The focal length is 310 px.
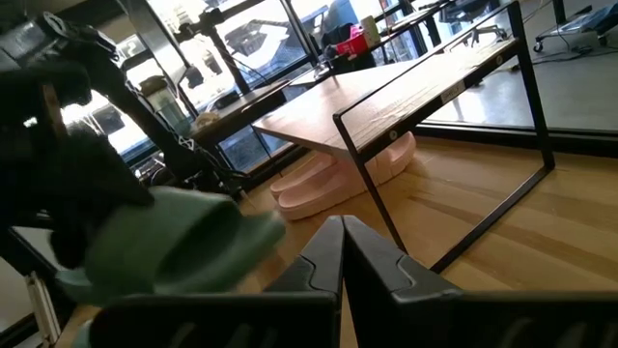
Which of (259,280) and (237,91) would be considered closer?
(259,280)

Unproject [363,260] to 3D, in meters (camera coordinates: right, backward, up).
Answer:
(0.012, -0.075, -0.020)

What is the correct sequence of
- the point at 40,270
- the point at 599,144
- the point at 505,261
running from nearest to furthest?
1. the point at 505,261
2. the point at 599,144
3. the point at 40,270

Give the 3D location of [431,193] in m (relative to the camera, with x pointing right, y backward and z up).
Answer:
(0.148, -0.398, -0.024)

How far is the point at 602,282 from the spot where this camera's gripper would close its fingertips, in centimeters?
22.5

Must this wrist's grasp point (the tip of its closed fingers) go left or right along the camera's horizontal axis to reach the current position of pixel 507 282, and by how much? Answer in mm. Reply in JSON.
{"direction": "right", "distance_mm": 143}

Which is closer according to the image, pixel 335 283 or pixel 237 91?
pixel 335 283

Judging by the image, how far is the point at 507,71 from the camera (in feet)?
9.702

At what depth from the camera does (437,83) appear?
0.903 ft

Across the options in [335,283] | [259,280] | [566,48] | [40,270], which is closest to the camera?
[335,283]

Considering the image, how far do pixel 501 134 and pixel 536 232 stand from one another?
0.592ft

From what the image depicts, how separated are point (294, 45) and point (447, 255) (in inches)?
137.78

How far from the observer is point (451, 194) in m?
0.379

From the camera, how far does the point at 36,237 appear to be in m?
0.625

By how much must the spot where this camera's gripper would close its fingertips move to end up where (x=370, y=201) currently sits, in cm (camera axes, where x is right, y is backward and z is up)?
(7.0, -34.6, -2.0)

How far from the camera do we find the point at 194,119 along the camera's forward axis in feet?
3.788

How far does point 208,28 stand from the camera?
1277 millimetres

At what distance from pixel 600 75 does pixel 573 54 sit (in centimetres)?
63.3

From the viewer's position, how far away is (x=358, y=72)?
53.4 cm

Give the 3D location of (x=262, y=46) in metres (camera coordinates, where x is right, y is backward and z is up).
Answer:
(-0.568, -3.363, 1.377)

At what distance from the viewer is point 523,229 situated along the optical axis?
284mm

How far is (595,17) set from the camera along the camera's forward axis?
2.605 metres

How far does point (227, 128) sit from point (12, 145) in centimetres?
85.2

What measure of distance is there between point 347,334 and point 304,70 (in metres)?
3.494

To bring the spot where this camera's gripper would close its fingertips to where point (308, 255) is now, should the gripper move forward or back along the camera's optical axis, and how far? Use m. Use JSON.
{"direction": "back", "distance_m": 0.035}

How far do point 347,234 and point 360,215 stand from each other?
1.155 feet

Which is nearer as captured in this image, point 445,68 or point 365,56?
point 445,68
